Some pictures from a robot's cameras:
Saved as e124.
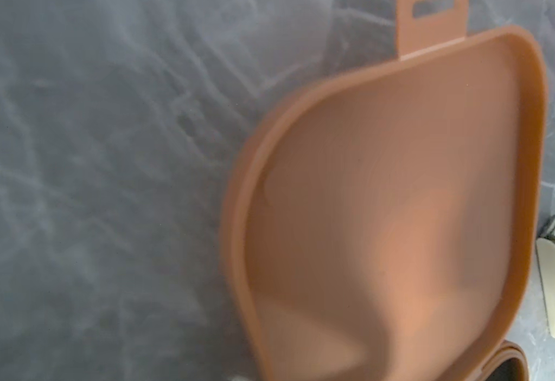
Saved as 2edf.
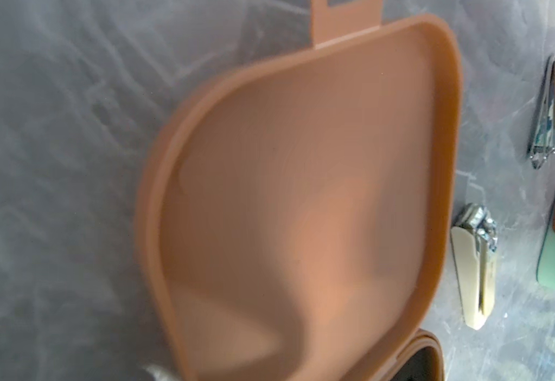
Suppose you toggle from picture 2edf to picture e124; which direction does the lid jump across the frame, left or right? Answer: Right.
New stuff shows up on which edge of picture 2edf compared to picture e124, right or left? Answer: Right.
